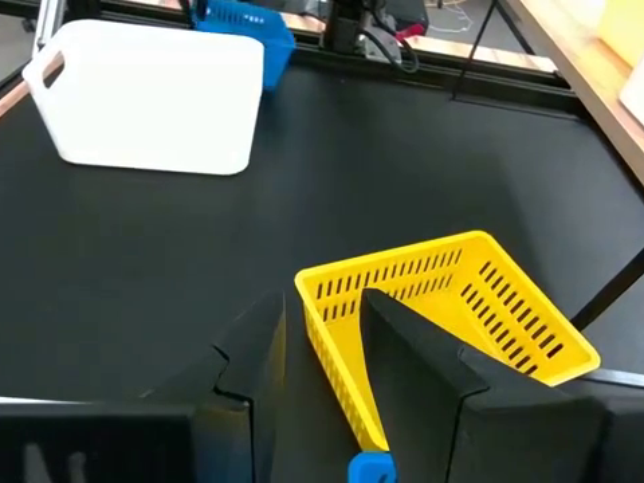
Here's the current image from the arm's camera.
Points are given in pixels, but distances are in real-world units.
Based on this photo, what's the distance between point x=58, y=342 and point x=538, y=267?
38.1 centimetres or so.
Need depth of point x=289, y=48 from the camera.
49.6 centimetres.
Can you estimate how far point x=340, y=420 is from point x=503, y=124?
Approximately 45.2 centimetres.
